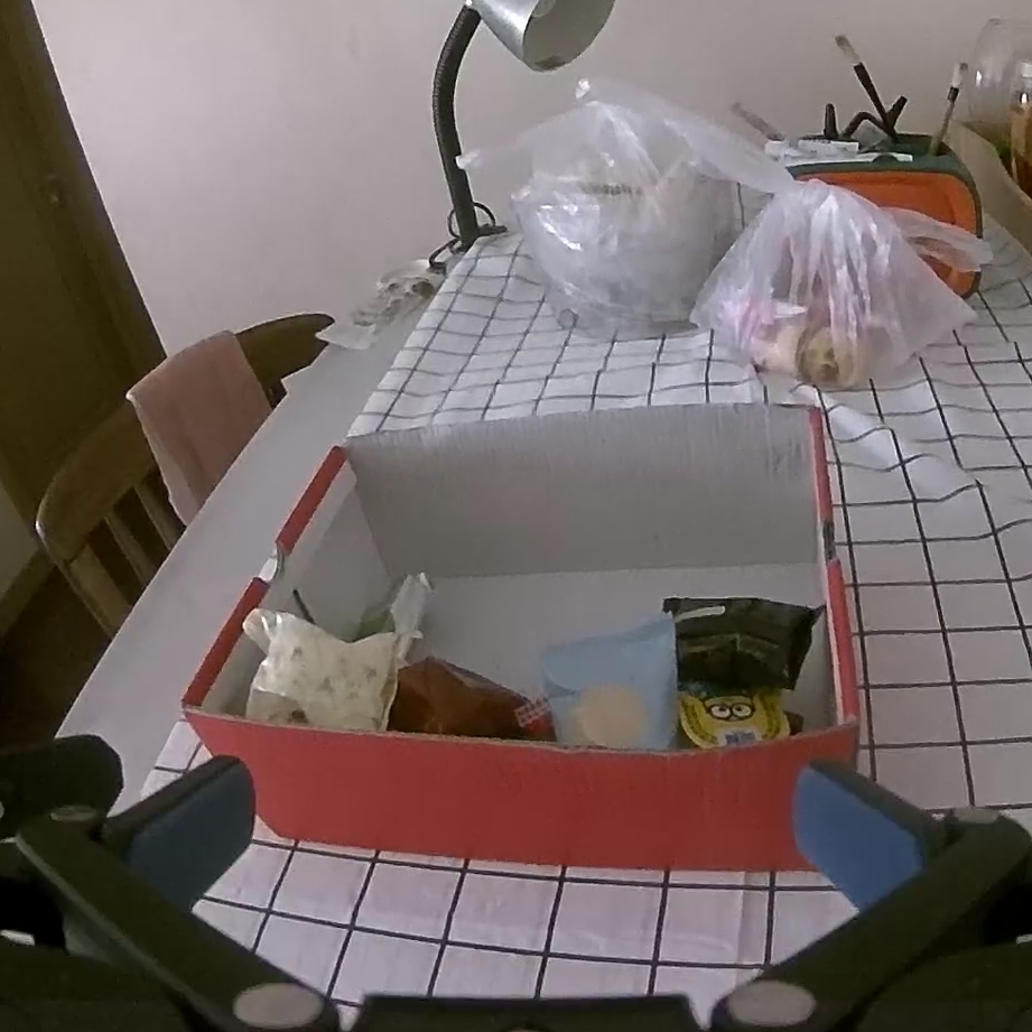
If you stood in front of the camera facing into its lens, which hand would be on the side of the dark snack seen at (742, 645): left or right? left
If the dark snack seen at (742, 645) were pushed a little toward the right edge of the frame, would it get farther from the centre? yes
